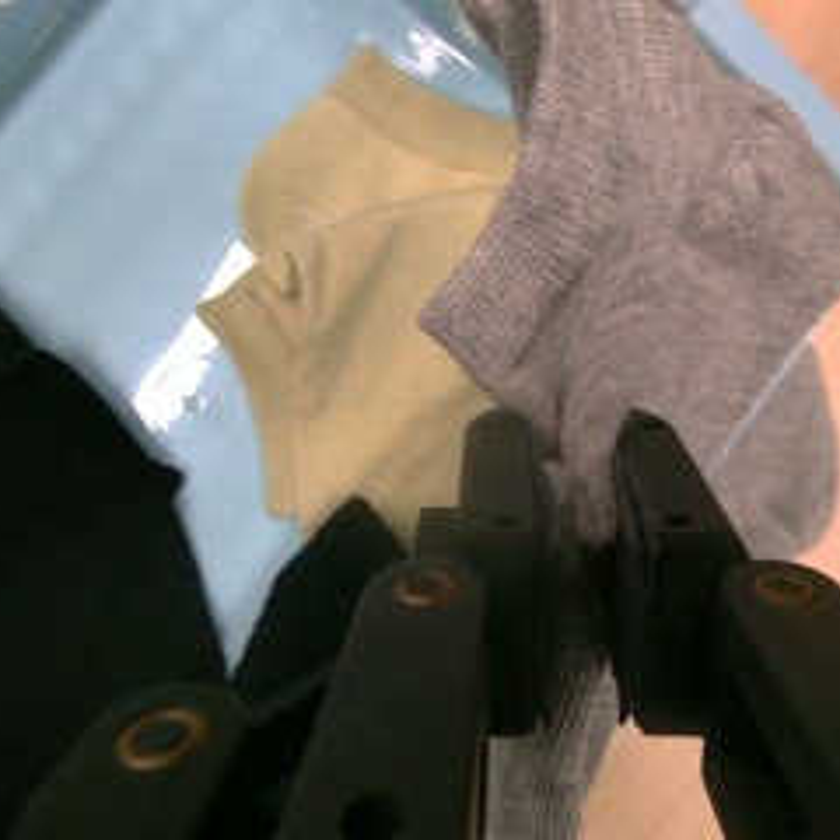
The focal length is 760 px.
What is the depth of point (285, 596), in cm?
22.9
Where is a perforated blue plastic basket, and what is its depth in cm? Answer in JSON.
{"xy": [1, 138], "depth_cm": 21.0}
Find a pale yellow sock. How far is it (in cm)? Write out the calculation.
Position in the image: (379, 176)
Edges: (330, 512), (376, 52)
Size in the image = √((376 − 330)² + (512 − 52)²) = 462 px
Real size ≈ 13.7 cm
Depth = focal length × real size ÷ size in the image = 760 × 13.7 ÷ 462 = 22.5 cm
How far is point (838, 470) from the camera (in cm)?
24.8
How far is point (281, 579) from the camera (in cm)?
23.0
